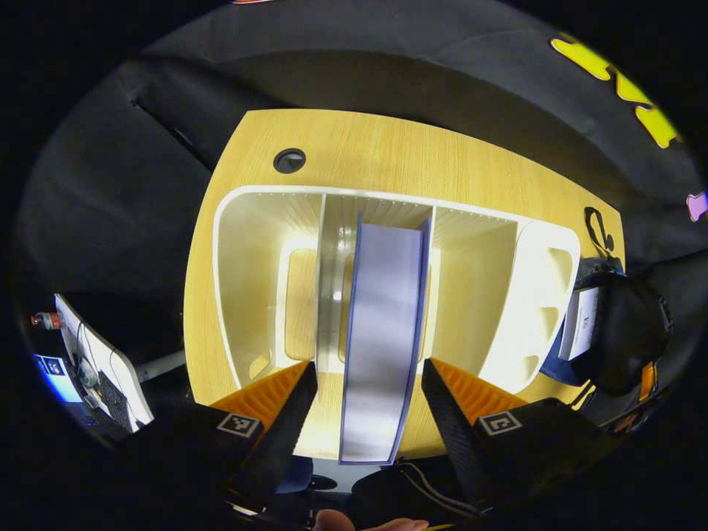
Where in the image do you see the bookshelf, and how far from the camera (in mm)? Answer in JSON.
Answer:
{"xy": [248, 258], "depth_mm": 217}

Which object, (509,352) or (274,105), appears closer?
(509,352)

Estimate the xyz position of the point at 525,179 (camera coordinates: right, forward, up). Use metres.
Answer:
(0.357, 0.365, 0.211)

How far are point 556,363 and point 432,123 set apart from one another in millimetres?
628

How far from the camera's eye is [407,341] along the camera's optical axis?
111 mm

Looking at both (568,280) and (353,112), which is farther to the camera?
(353,112)

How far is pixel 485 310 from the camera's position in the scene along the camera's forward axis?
20.1 cm

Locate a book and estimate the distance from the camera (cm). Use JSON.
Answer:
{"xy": [384, 325], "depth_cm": 11.1}

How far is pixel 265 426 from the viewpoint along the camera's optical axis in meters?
0.07

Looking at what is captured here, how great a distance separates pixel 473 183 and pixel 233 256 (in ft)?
1.29

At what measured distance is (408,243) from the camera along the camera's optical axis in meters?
0.12

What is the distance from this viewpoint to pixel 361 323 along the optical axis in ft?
0.36

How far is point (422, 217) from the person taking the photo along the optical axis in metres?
0.18

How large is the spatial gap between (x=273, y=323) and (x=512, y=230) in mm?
315

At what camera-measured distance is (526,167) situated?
36.8 cm

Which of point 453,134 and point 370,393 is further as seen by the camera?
point 453,134

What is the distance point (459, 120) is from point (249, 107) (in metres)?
0.42

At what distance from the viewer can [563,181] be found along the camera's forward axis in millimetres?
370

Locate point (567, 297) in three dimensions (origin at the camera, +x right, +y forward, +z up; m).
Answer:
(0.228, 0.171, -0.039)
